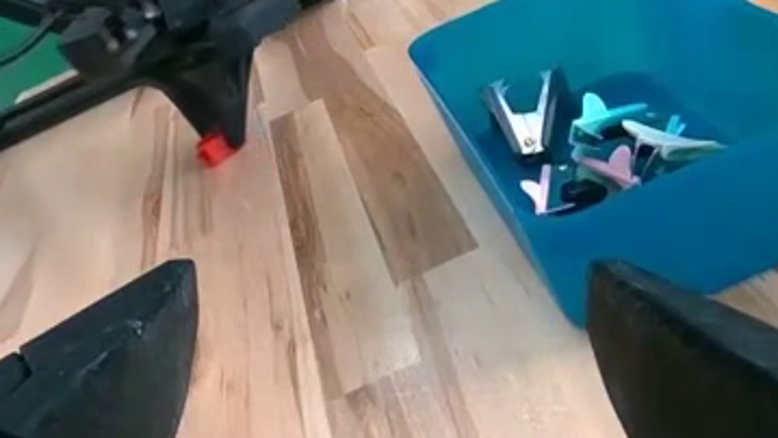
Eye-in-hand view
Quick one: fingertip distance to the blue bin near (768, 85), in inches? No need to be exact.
roughly 10 inches
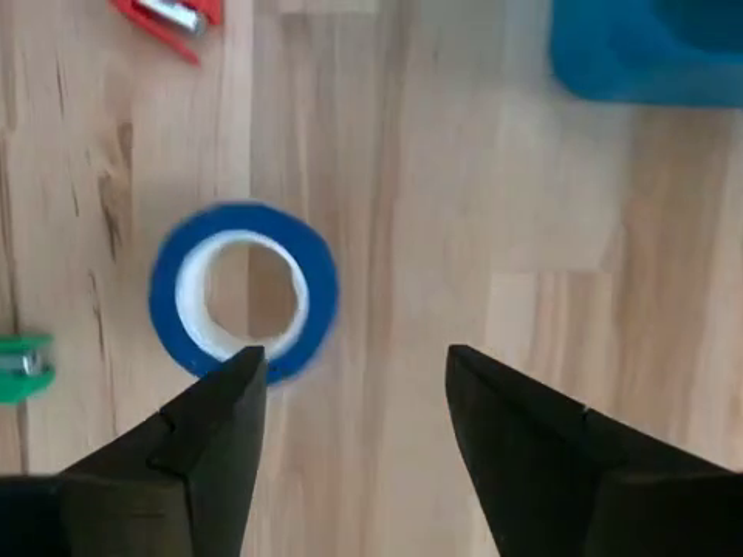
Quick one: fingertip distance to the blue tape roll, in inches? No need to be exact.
roughly 3 inches
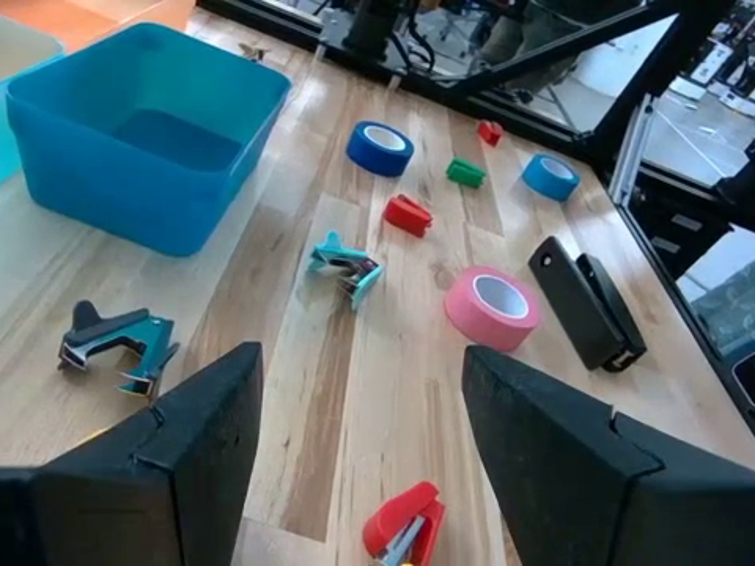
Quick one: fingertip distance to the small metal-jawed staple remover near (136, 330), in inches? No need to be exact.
roughly 7 inches
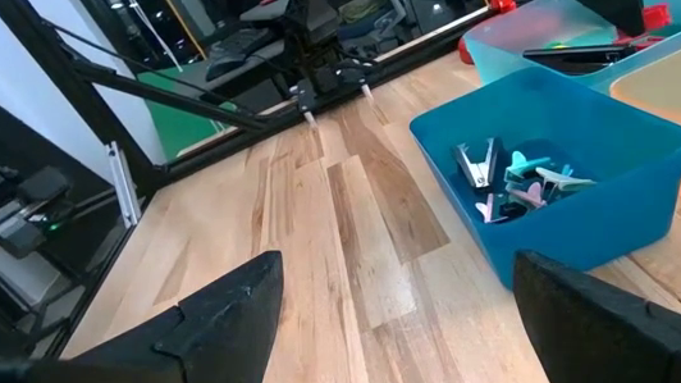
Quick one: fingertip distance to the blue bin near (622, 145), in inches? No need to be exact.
roughly 9 inches
